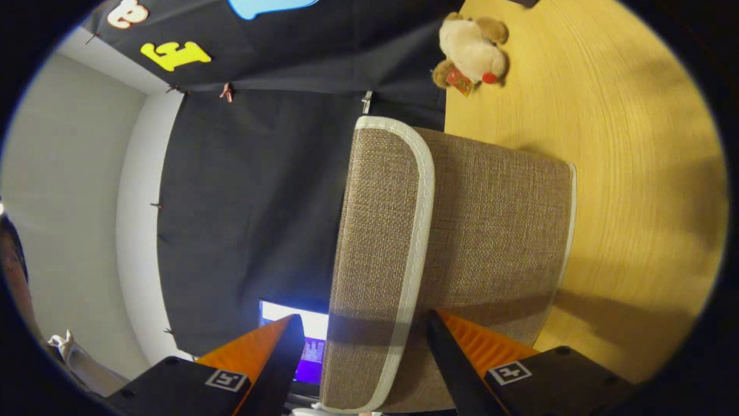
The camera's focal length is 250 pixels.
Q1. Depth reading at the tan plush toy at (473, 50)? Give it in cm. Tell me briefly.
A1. 25.2 centimetres.

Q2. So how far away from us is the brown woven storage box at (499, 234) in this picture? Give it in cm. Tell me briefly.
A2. Close to 13.5 centimetres.

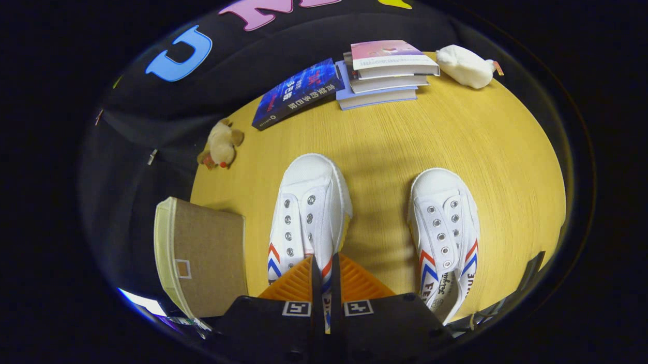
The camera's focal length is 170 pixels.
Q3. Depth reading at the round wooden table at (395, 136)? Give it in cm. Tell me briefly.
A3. 25.8 centimetres.

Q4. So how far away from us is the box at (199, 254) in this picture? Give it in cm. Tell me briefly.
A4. Close to 19.8 centimetres.

